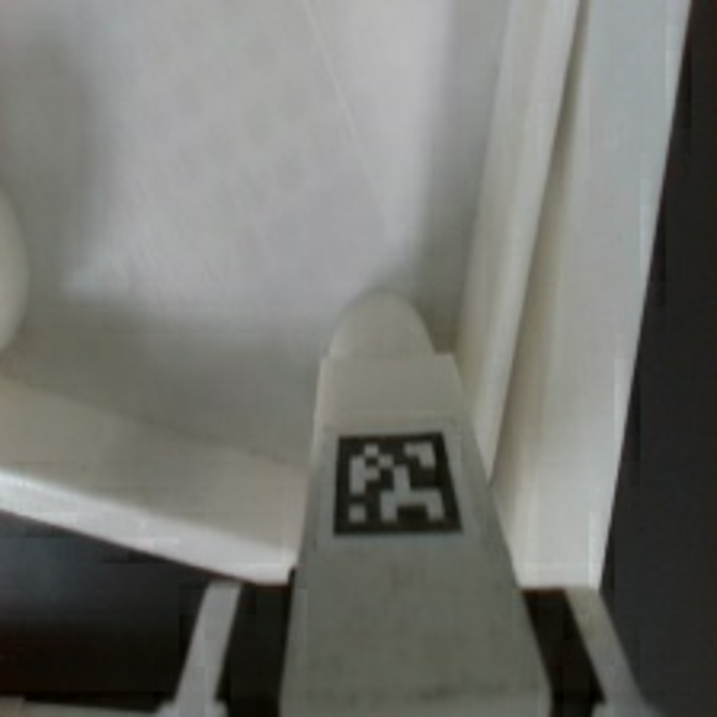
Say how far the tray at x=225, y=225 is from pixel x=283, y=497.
Around 4.7 cm, point to point.

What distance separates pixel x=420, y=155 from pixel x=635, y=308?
Somewhere around 5.6 cm.

